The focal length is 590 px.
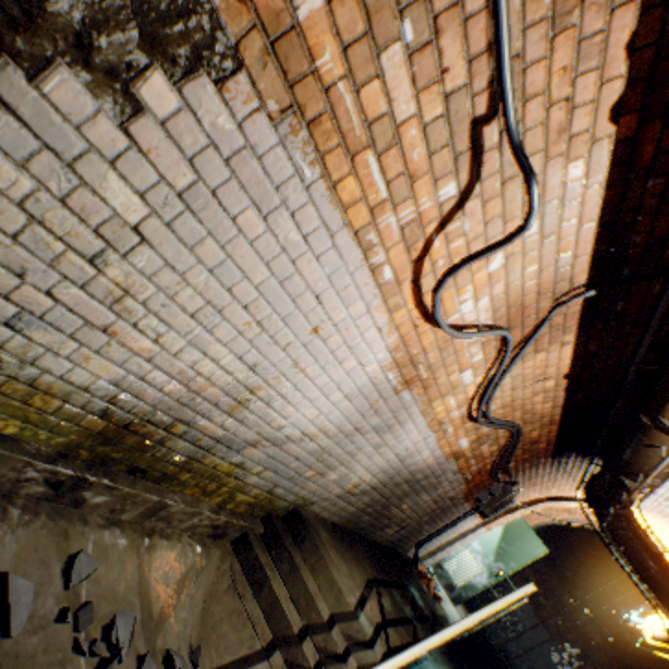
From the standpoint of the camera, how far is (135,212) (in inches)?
73.3

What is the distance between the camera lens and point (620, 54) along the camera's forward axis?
2.28 metres

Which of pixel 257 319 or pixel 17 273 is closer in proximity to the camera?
pixel 17 273

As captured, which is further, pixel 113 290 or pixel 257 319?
pixel 257 319

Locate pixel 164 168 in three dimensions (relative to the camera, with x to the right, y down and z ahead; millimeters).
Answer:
(-524, -496, 1793)

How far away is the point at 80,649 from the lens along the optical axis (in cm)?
256

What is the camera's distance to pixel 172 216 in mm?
1951

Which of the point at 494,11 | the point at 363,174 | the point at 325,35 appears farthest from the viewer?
the point at 363,174

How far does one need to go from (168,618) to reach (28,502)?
136cm

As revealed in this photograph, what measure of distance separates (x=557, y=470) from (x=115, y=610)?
23.5 feet

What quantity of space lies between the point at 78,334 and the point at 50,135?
0.81 metres

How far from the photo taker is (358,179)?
2.27m

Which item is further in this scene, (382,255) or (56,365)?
(382,255)

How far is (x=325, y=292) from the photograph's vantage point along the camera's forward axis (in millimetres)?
2729

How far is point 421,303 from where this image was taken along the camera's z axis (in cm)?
324

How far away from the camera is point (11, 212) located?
1634 mm

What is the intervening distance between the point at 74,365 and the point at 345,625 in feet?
10.7

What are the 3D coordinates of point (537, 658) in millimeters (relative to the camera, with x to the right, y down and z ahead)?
(5664, 9260, 16700)

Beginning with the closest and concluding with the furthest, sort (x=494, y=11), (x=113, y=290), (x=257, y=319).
(x=494, y=11) → (x=113, y=290) → (x=257, y=319)

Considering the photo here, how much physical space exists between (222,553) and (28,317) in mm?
2791

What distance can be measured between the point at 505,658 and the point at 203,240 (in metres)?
18.5

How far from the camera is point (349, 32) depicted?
1783 mm

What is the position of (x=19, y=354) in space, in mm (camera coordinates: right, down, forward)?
(-1154, 77, 2037)
